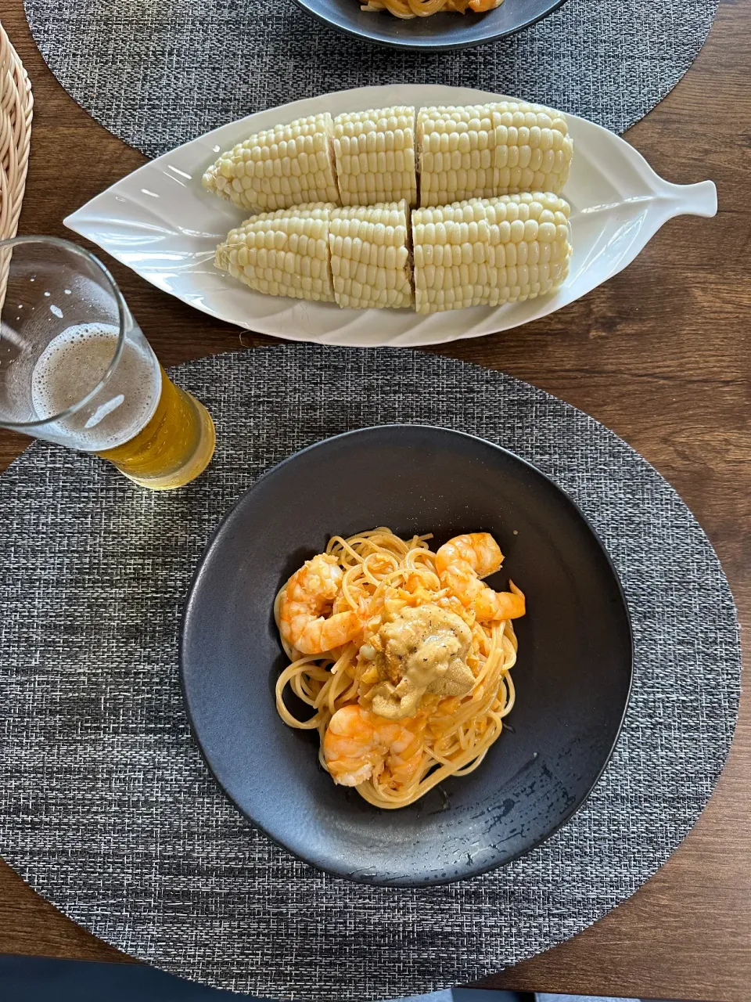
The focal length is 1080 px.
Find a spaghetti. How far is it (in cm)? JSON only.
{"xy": [394, 632], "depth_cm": 50.6}
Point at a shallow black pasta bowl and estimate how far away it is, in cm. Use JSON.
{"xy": [544, 665], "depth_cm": 55.6}
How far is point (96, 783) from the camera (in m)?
0.579
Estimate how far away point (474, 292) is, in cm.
58.4
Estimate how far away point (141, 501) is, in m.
0.603
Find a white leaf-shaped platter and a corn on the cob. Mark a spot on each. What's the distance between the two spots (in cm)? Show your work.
White leaf-shaped platter: pixel (200, 219), depth: about 60.8 cm
Corn on the cob: pixel (490, 250), depth: about 57.4 cm
Gap in the image plane: about 16.1 cm
Depth gap = 60.8 - 57.4 = 3.4 cm
Distance = sqrt(gap in the image plane^2 + depth gap^2) = sqrt(16.1^2 + 3.4^2) = 16.5 cm
